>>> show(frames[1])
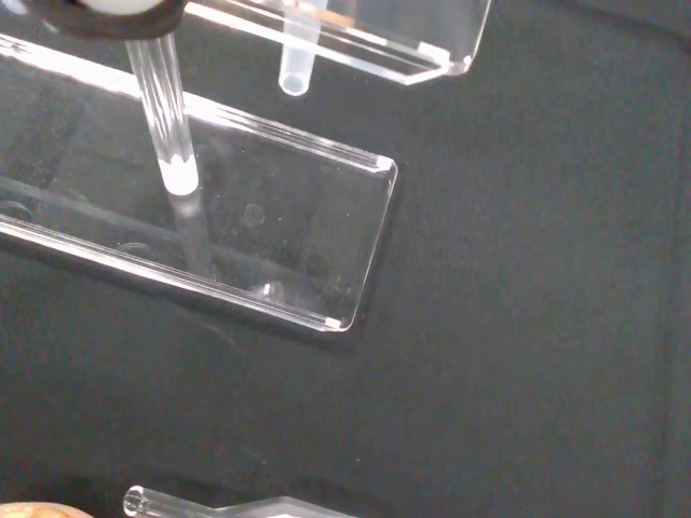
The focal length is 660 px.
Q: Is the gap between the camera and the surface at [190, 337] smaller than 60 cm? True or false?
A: true
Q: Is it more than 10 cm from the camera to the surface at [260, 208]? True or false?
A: true
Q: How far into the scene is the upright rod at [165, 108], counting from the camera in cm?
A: approximately 25.6 cm
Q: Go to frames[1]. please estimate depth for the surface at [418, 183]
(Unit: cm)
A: approximately 34.4 cm
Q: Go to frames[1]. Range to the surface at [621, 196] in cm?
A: approximately 35.8 cm
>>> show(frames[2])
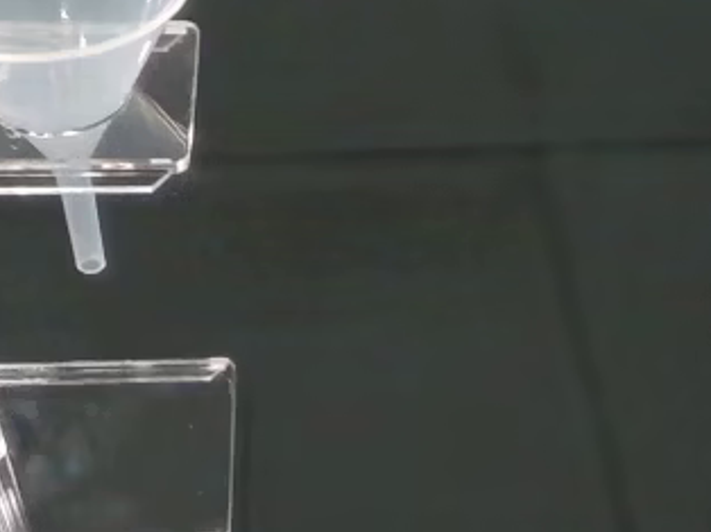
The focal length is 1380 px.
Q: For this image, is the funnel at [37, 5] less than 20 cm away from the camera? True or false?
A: false
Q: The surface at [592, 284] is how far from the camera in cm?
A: approximately 64.0 cm
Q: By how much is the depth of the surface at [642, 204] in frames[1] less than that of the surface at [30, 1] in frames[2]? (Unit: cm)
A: 7.9 cm
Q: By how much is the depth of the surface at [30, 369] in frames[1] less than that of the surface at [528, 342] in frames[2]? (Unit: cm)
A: 32.7 cm
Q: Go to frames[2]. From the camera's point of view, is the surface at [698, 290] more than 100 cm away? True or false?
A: false
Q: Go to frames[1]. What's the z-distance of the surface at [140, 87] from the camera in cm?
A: approximately 24.7 cm
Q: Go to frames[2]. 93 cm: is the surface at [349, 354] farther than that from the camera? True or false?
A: false
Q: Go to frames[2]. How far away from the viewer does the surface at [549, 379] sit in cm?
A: approximately 59.6 cm
